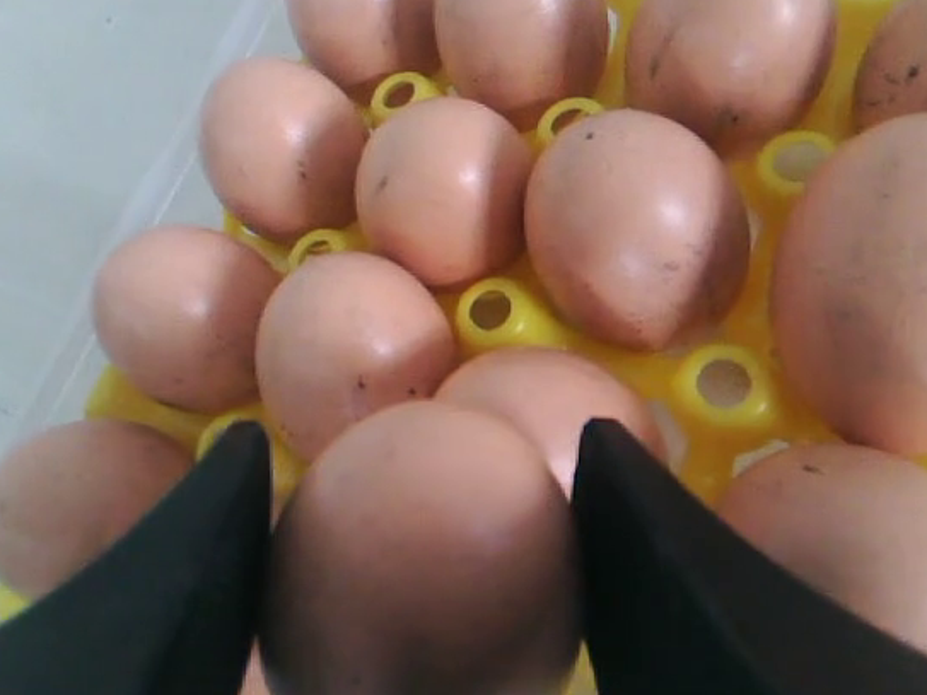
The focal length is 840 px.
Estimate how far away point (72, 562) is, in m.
0.182
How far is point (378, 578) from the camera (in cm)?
9.0
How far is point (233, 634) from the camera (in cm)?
9.8
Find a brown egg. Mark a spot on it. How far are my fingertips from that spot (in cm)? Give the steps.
Where the fingertips would meet: pixel (425, 481), depth: about 12.0 cm
Brown egg: pixel (425, 583), depth: about 8.9 cm
Forward = object depth - fingertip depth = 8.9 - 12.0 = -3.1 cm
Right of the fingertips: about 0.0 cm
Down from the fingertips: about 0.2 cm
Distance = sqrt(forward^2 + right^2 + down^2) = sqrt((-3.1)^2 + 0.0^2 + 0.2^2) = 3.1 cm
